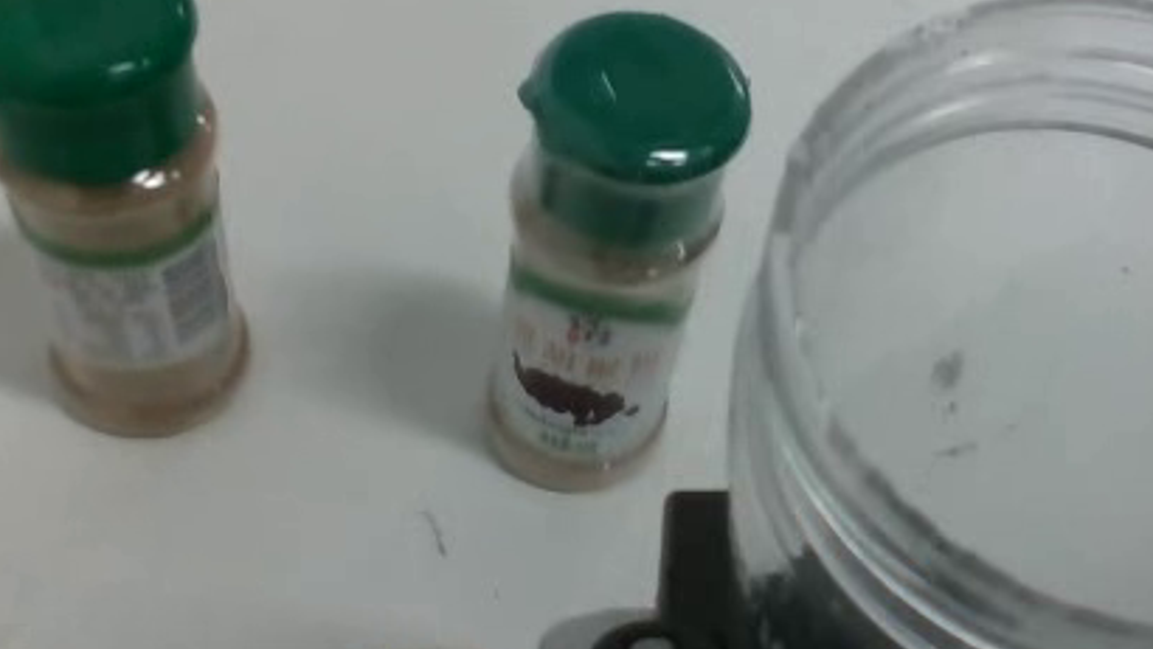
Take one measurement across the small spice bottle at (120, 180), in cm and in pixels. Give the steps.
Physical size ≈ 3.5 cm
Edge pixels: (15, 215), (215, 149)
Size in pixels = √((215 − 15)² + (215 − 149)²) = 211 px
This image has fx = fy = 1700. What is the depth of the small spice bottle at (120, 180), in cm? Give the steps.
Distance from the camera = focal length × physical size / size in pixels = 1700 × 3.5 / 211 = 28.2 cm
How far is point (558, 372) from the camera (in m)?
0.32
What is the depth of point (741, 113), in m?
0.28
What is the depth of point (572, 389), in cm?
32.3
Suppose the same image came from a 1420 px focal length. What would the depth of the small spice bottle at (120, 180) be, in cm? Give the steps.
Distance from the camera = focal length × physical size / size in pixels = 1420 × 3.5 / 211 = 23.6 cm
